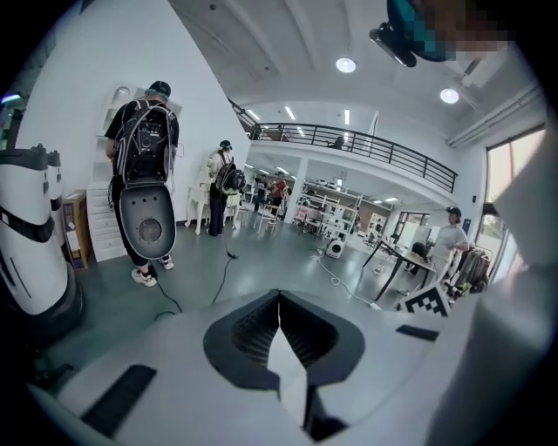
[request] distance from camera to the dark railing at (x=374, y=144) in m? Number only.
[reply] 3.61
[request] Tell me how far into the scene the dark-legged desk at (x=399, y=255) sits, measured from the camera. Answer in m. Number only.
[reply] 1.51
[request] Need to know the nearer one: point (x=233, y=235) or point (x=333, y=168).
[reply] point (x=233, y=235)
[request] Which is farther out, point (x=225, y=107) or point (x=369, y=174)?
[reply] point (x=369, y=174)
[request] Tell me if point (x=376, y=283) is nearer to the camera than 1 m. (Y/N)
[reply] N
